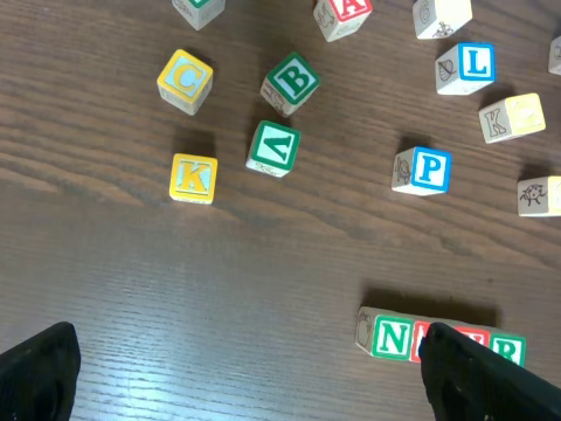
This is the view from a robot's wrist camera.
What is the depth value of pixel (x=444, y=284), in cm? It's 32.2 centimeters away.
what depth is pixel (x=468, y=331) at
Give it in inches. 11.4 inches.
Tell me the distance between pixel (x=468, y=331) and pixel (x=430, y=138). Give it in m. 0.154 meters
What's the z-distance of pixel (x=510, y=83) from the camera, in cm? Pixel (x=510, y=83) sits about 34.6 centimeters away.
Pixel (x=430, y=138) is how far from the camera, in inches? The depth is 12.9 inches.
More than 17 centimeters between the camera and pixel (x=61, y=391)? no
